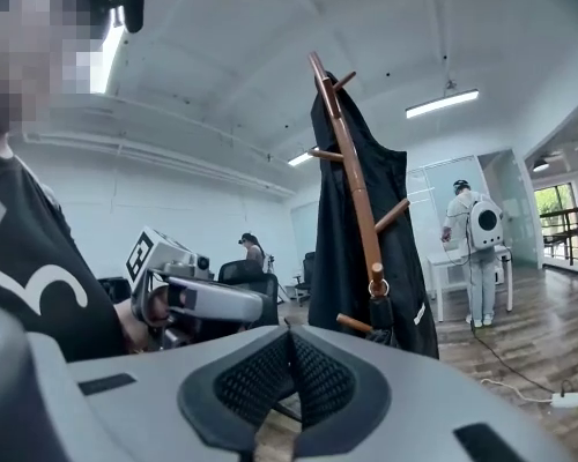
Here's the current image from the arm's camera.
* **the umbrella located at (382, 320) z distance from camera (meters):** 0.261
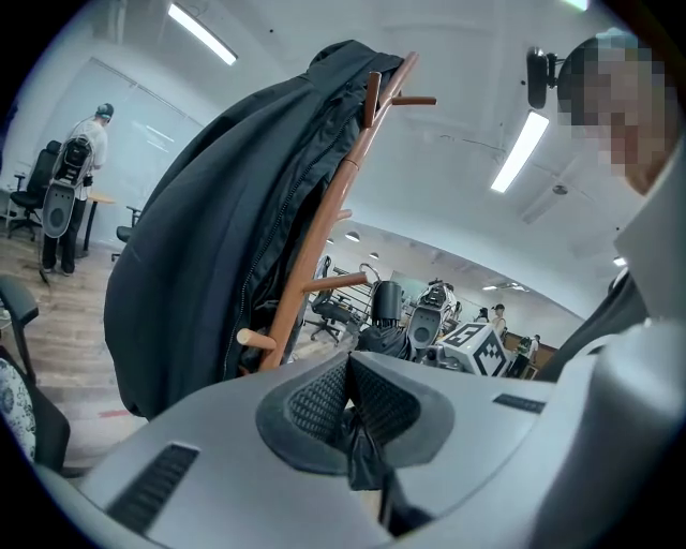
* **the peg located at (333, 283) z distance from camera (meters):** 0.222
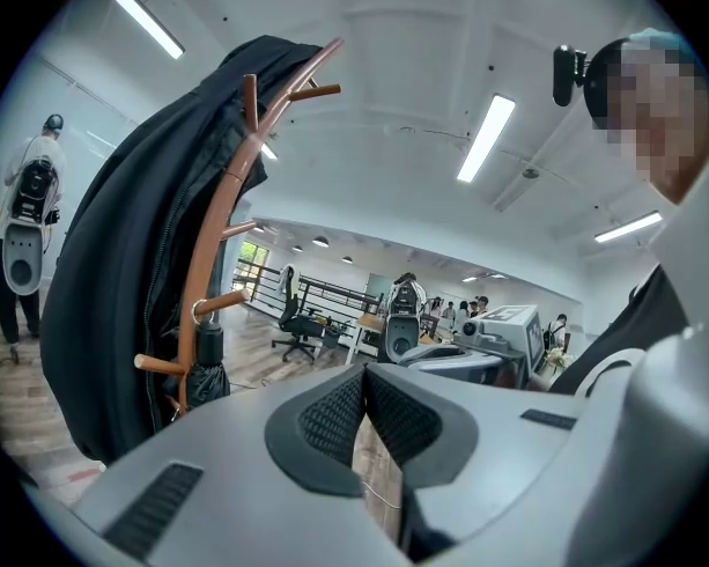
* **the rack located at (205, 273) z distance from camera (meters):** 0.209
